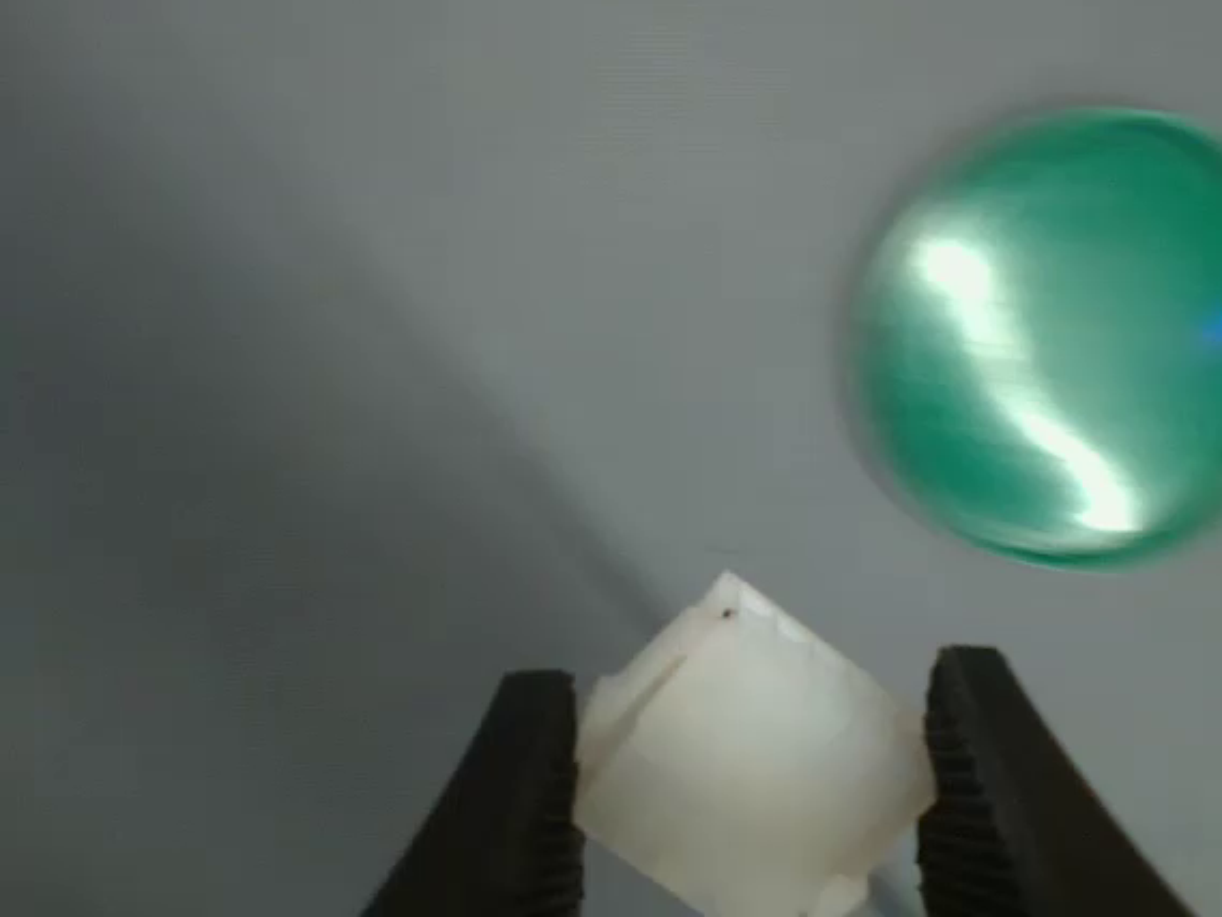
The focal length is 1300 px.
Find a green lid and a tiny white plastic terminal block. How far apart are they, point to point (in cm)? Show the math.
Green lid: pixel (1077, 310), depth ≈ 25.7 cm
Tiny white plastic terminal block: pixel (752, 776), depth ≈ 11.6 cm
Difference in the image plane ≈ 8.7 cm
Depth difference = 25.7 - 11.6 = 14.1 cm
Total distance = √(difference in the image plane² + depth difference²) = √(8.7² + 14.1²) = 16.6 cm
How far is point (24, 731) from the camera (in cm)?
23.5
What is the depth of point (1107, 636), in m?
0.27
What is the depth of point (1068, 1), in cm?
25.1
